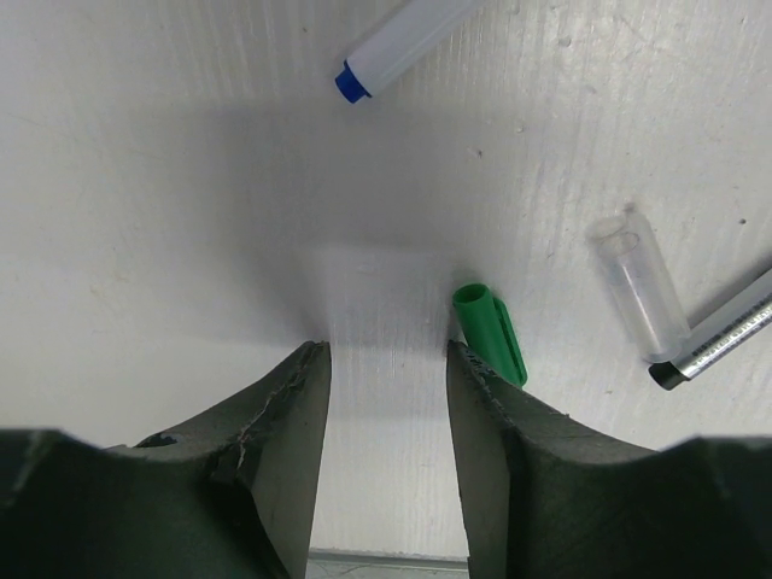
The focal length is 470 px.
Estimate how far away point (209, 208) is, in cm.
13.1
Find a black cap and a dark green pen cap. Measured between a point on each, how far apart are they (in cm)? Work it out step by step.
Black cap: pixel (664, 373), depth ≈ 14.0 cm
Dark green pen cap: pixel (484, 319), depth ≈ 13.2 cm
Gap across the image ≈ 5.8 cm
Depth gap = 14.0 − 13.2 = 0.8 cm
Straight-line distance = √(gap across the image² + depth gap²) = √(5.8² + 0.8²) = 5.9 cm
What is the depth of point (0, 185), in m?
0.132
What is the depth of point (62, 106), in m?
0.119
